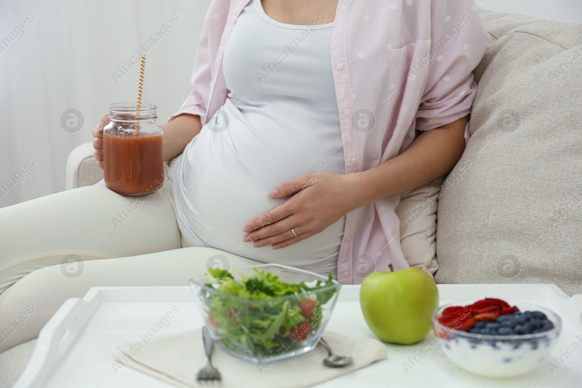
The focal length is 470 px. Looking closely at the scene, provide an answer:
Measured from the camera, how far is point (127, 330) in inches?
24.0

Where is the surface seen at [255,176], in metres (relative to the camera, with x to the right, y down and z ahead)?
(-0.07, -0.03, 0.91)

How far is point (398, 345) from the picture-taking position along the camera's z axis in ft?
1.86

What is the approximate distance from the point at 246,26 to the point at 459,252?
636 mm

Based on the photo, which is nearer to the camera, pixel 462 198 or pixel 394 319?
pixel 394 319

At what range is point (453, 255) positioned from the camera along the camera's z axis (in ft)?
2.90

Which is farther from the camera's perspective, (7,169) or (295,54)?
(7,169)

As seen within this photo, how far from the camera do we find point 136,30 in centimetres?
206

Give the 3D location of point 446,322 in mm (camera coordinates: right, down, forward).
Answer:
(167, 139, 503)

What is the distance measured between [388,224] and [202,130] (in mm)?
478

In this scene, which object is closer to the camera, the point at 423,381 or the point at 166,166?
the point at 423,381

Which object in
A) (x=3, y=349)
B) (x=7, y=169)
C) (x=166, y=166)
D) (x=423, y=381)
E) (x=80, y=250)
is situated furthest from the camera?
(x=7, y=169)

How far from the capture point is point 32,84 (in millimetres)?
2021

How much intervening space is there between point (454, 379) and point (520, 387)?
0.21 ft

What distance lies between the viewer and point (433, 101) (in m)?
0.97

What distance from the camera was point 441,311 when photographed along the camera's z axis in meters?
0.52

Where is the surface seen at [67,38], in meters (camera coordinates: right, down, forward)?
(-0.96, -0.67, 2.02)

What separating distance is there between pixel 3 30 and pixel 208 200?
159 cm

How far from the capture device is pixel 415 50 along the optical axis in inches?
36.1

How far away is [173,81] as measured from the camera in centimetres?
217

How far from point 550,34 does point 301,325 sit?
0.78 m

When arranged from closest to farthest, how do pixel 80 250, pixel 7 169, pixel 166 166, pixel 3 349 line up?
1. pixel 3 349
2. pixel 80 250
3. pixel 166 166
4. pixel 7 169

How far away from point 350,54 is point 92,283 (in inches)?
24.5
